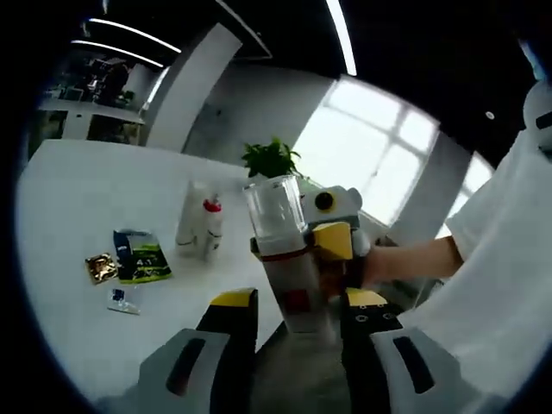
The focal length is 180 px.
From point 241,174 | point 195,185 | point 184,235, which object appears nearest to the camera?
point 195,185

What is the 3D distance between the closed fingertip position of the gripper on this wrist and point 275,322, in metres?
0.268

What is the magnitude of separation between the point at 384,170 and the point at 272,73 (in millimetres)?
2400

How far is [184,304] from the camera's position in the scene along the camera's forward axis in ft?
0.819

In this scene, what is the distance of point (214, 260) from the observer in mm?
393

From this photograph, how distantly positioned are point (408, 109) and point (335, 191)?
268.0 cm

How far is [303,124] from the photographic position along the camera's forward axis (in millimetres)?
2408

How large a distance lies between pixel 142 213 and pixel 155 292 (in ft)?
0.859

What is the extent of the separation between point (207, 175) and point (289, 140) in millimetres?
1801

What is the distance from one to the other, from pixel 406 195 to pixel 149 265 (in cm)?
249.7

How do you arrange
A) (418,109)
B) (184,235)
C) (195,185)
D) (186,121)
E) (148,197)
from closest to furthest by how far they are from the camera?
1. (195,185)
2. (184,235)
3. (148,197)
4. (418,109)
5. (186,121)

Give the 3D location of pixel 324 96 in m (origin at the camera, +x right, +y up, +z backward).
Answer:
(0.457, 1.711, -2.270)

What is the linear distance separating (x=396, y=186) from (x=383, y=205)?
1.007 ft

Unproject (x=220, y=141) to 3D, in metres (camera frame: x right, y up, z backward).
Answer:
(-1.266, 1.221, -2.812)

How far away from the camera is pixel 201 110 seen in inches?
111.93

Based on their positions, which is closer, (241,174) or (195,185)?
(195,185)

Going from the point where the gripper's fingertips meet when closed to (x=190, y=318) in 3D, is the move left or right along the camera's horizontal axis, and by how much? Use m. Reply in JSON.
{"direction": "left", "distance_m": 0.170}

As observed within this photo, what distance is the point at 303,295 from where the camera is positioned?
9.7cm

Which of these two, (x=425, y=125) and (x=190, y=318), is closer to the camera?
(x=190, y=318)

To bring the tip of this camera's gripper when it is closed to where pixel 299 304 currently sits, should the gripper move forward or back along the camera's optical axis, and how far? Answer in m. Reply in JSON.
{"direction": "back", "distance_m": 0.027}

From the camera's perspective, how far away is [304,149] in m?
2.443

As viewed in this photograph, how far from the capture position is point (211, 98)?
2.770 metres

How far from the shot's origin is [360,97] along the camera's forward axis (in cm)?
211.4

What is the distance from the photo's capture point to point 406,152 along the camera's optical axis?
77.97 inches

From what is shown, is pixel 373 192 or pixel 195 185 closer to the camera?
pixel 195 185

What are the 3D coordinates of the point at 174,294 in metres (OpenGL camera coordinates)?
(-0.215, -0.148, -0.254)

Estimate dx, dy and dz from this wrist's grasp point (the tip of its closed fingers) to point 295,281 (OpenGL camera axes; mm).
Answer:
(4, 13, 29)
